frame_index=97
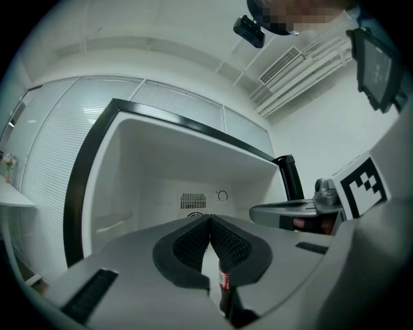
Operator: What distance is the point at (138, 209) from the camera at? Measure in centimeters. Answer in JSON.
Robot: {"answer_cm": 20.6}
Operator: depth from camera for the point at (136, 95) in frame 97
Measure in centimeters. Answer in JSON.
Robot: {"answer_cm": 75.9}
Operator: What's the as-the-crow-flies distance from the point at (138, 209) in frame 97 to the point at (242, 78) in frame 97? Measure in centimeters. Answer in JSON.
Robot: {"answer_cm": 270.0}
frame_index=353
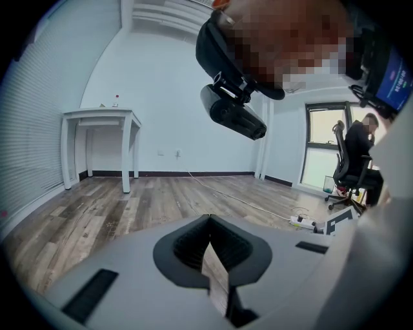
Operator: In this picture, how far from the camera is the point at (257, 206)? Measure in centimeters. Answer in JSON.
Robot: {"answer_cm": 83.5}
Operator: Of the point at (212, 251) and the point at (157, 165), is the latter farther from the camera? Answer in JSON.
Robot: {"answer": true}
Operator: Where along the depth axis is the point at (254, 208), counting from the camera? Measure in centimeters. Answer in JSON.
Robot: {"answer_cm": 78.9}
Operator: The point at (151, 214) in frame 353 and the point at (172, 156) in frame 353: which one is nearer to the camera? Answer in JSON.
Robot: {"answer": "point at (151, 214) in frame 353"}
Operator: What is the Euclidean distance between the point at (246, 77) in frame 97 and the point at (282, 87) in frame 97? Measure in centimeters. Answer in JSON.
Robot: {"answer_cm": 85.1}
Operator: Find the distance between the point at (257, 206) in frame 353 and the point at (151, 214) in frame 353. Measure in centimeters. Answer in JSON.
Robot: {"answer_cm": 89.4}
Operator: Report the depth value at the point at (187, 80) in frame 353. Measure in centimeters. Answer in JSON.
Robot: {"answer_cm": 128.6}
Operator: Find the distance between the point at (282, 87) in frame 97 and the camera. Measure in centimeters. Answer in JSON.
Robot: {"answer_cm": 117.6}
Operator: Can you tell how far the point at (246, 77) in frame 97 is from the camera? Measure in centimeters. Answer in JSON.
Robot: {"answer_cm": 162.4}
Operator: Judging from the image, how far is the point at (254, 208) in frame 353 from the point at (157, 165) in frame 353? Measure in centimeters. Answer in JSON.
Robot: {"answer_cm": 135.0}
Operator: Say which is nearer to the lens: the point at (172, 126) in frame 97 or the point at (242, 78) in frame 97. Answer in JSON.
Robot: {"answer": "point at (172, 126) in frame 97"}
